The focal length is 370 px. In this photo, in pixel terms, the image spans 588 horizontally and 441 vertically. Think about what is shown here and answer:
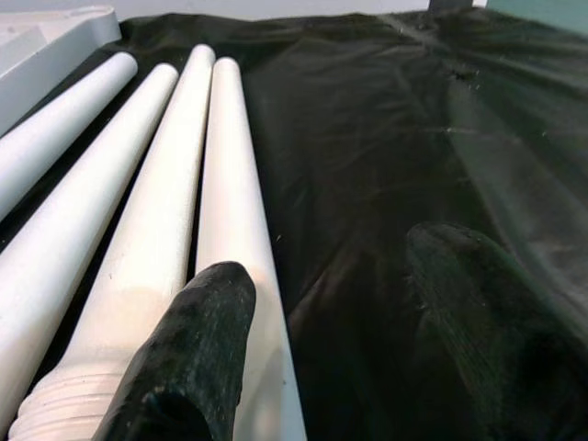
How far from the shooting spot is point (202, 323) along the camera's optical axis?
68 mm

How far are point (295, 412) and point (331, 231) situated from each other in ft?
0.31

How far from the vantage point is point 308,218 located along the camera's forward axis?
0.20m

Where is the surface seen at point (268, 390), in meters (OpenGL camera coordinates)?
(-0.007, -0.050, -0.107)

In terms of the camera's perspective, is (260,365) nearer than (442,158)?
Yes

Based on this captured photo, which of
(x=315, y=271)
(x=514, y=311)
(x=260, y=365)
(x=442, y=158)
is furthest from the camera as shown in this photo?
(x=442, y=158)

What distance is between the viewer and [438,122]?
0.27m

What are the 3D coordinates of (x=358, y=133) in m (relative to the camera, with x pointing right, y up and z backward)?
(0.045, 0.058, -0.261)

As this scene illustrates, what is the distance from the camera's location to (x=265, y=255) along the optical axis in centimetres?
14.8

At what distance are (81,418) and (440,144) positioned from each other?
23.7 centimetres

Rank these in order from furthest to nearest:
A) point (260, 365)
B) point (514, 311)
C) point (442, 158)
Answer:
point (442, 158), point (260, 365), point (514, 311)

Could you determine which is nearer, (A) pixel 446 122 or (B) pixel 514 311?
(B) pixel 514 311

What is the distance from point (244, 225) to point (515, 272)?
0.355 ft

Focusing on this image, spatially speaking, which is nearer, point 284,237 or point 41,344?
point 41,344

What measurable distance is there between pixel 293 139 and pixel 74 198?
5.53 inches

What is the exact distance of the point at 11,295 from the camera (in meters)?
0.13

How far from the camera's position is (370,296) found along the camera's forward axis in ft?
0.50

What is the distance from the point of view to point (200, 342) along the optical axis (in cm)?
6.5

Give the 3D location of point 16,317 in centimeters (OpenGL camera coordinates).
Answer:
(-9.5, -3.5, -12.7)

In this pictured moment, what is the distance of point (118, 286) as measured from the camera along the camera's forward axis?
13.3cm

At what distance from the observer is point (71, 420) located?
0.09m

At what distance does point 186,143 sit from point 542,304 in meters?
0.19

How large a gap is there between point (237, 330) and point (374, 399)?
70 mm
